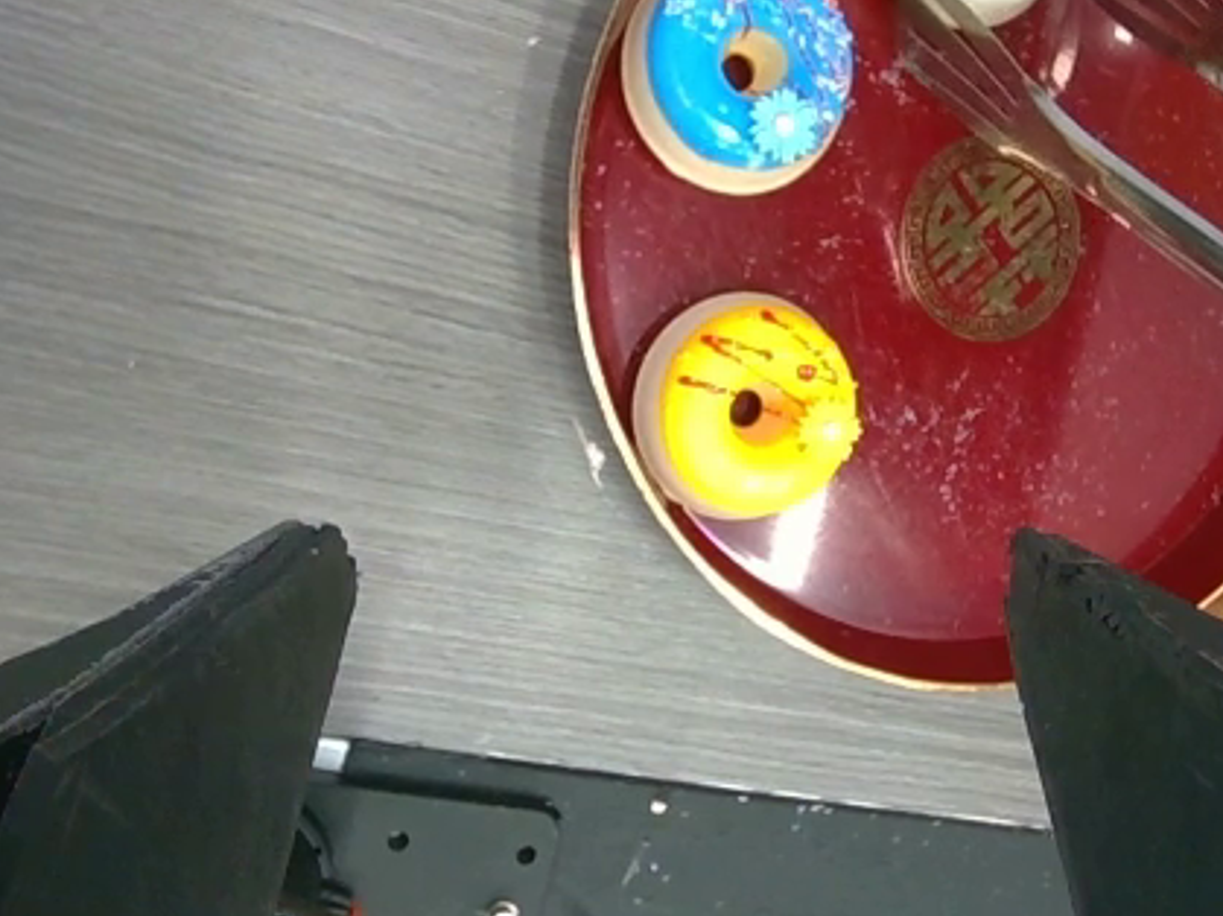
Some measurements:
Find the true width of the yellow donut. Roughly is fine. Width-wise, the yellow donut comes in at 7 cm.
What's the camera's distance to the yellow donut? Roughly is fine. By my estimate, the yellow donut is 36 cm from the camera.
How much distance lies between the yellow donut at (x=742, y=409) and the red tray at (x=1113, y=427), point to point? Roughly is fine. The distance from the yellow donut at (x=742, y=409) to the red tray at (x=1113, y=427) is 14 cm.
